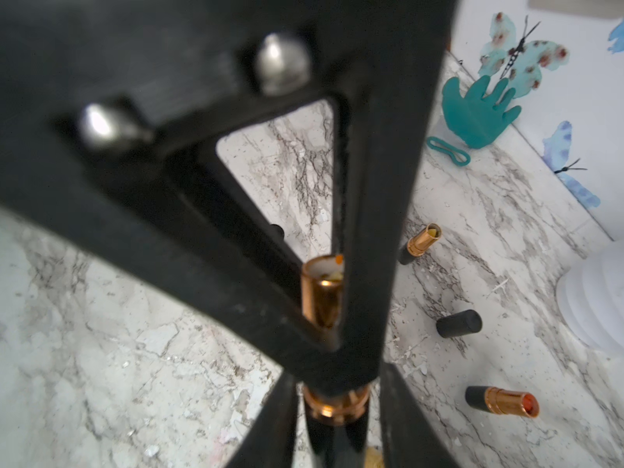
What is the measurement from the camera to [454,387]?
0.814ft

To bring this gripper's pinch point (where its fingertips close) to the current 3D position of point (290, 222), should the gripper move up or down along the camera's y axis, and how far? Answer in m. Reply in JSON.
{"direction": "up", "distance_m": 0.062}

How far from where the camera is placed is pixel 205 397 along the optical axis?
0.222m

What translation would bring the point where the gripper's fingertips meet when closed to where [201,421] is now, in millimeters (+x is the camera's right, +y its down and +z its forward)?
(-94, 87, 120)

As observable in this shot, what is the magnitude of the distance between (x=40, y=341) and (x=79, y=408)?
0.199 ft

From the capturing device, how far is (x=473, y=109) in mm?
419

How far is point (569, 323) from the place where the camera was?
0.287m

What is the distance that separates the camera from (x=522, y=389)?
25.5 cm

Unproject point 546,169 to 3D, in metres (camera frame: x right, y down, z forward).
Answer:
(0.389, -0.099, 0.402)

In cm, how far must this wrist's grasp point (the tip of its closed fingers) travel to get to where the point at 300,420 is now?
16.0

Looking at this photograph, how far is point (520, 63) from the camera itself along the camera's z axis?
16.91 inches

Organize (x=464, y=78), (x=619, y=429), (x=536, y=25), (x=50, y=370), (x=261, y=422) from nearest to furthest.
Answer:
(x=261, y=422), (x=50, y=370), (x=619, y=429), (x=536, y=25), (x=464, y=78)

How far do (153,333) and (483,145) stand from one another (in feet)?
1.587

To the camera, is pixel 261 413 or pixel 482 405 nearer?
pixel 261 413

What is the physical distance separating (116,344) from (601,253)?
0.484 metres

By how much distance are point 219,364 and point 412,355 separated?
18.2cm

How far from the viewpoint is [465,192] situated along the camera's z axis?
13.93 inches

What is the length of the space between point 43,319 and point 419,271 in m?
0.348

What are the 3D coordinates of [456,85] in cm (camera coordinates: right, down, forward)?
(25.2, -23.9, 43.2)

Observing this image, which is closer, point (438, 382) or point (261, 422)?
point (261, 422)

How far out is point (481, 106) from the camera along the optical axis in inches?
16.69

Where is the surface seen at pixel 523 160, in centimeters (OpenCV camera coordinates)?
(34.8, -11.2, 40.2)

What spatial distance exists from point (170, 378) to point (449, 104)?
1.624 feet

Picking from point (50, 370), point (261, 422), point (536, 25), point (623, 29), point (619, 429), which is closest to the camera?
point (261, 422)

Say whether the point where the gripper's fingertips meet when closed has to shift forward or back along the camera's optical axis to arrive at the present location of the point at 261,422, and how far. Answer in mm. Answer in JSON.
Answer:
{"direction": "back", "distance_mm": 24}

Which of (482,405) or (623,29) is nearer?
(482,405)

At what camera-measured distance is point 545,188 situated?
383 millimetres
